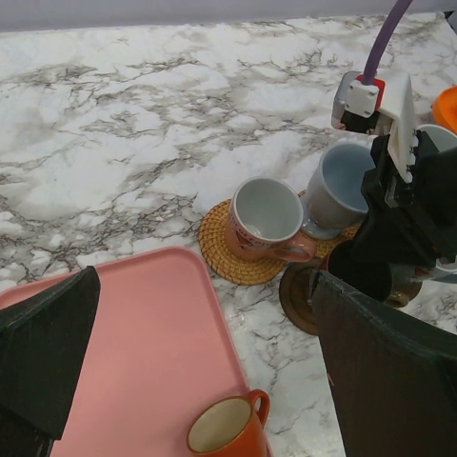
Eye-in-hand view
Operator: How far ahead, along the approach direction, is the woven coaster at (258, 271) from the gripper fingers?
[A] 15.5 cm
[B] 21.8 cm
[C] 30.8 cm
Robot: [A]
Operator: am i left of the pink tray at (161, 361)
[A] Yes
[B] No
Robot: [B]
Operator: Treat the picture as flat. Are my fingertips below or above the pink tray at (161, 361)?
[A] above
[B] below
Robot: [A]
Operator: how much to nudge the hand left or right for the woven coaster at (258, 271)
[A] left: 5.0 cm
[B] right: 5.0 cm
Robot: [B]
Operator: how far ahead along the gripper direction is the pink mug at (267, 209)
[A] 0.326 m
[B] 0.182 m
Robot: [B]
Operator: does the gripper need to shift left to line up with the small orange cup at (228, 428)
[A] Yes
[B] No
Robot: [B]
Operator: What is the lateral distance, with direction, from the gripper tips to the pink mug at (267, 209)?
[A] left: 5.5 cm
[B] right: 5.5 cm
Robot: [B]
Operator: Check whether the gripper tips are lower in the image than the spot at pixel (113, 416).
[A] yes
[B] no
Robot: [B]
